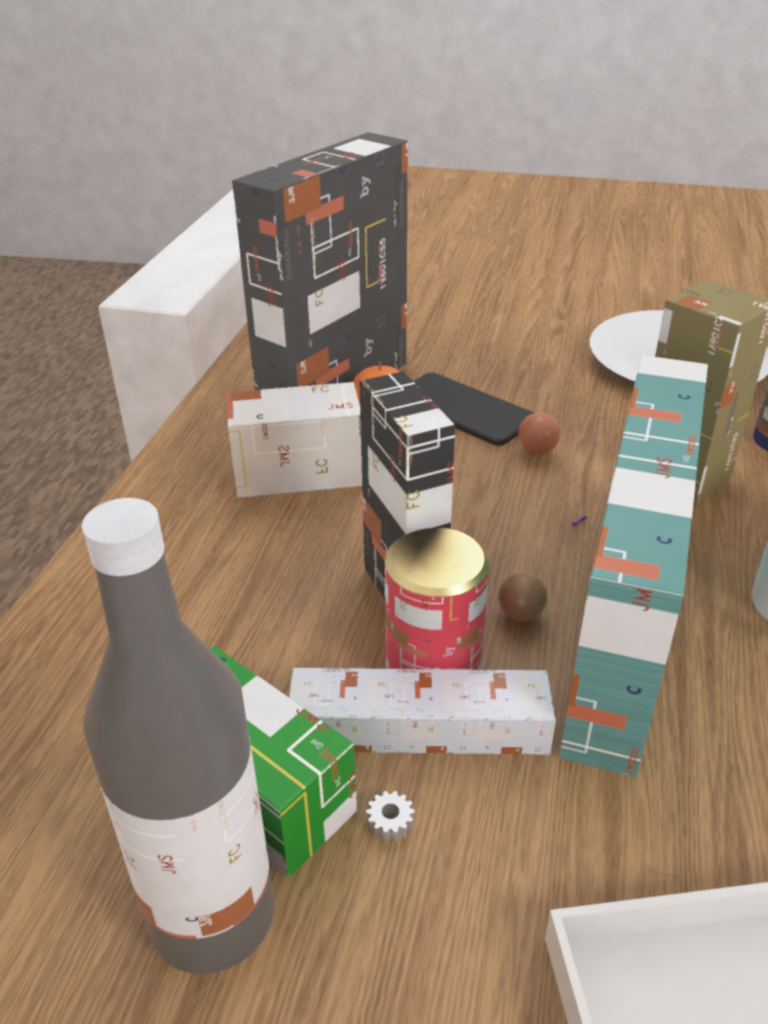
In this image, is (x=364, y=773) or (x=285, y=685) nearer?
(x=364, y=773)

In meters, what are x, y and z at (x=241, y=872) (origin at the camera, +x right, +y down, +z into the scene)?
(-0.076, 0.192, 0.484)

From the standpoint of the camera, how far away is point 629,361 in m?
1.093

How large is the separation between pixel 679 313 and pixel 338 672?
431 mm

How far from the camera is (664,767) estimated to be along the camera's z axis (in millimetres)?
633

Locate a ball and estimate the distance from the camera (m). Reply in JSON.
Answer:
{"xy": [539, 433], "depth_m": 0.914}

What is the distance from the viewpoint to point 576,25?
297.0 cm

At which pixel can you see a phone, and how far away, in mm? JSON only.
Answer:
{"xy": [474, 409], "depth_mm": 1000}

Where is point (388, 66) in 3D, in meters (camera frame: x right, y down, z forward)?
(0.016, -1.536, 3.138)

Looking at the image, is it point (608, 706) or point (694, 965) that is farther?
point (608, 706)

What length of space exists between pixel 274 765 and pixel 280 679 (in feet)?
0.503

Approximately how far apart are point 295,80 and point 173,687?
3.245m

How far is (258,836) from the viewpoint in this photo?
49.3 centimetres

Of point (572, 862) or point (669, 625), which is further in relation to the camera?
point (572, 862)

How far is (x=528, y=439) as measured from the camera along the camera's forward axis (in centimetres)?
92.0

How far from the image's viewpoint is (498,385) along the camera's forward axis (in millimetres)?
1058

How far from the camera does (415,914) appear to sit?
1.804 ft

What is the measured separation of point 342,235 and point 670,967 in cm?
70.0

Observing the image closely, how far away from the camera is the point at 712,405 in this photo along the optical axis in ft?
2.644
